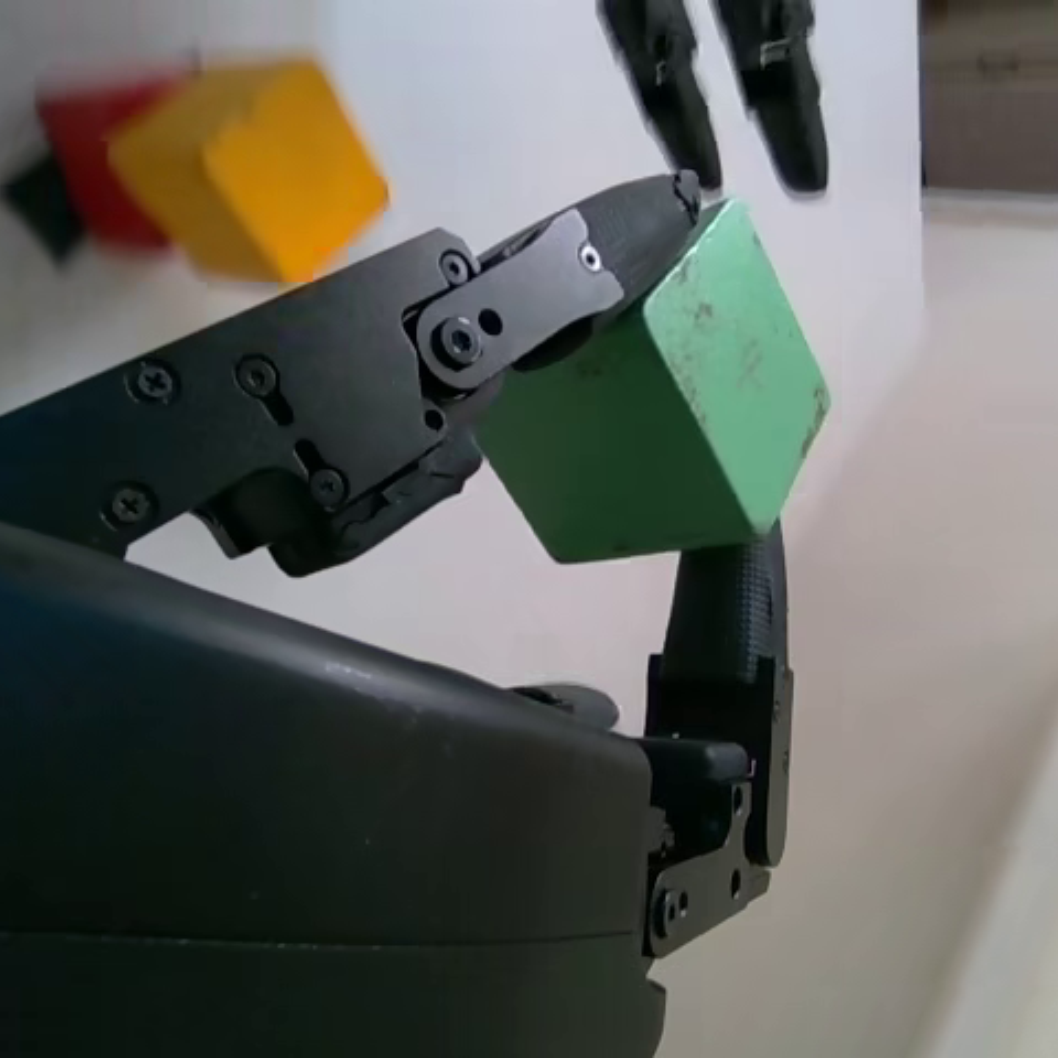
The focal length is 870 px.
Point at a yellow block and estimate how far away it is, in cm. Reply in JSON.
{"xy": [247, 164], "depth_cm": 23.1}
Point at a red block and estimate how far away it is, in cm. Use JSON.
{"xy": [82, 115], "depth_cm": 26.3}
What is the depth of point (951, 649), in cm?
74.8
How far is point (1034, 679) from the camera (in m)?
0.72
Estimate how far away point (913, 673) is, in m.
0.74
